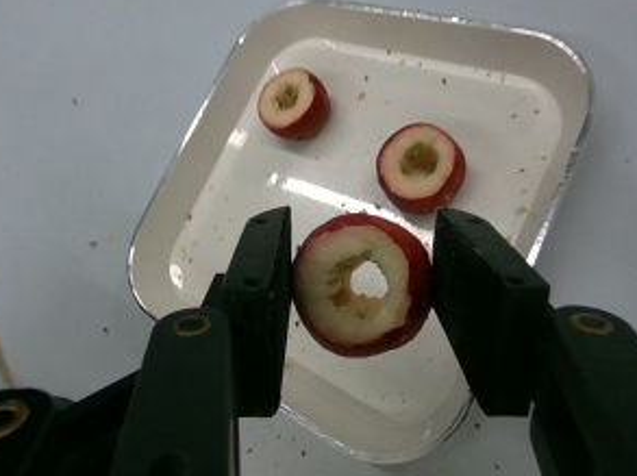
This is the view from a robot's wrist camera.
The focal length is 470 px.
the cored hawthorn slice near [420, 166] - width: 3cm
greater camera distance (the cored hawthorn slice near [420, 166], the apple slice near [359, 324]): the cored hawthorn slice
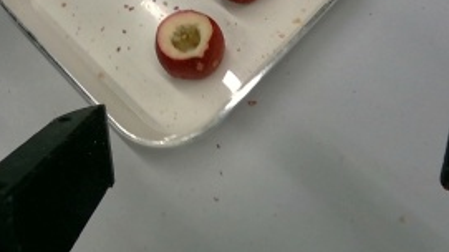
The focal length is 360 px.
the cored fruit near [191, 45] - width: 3cm
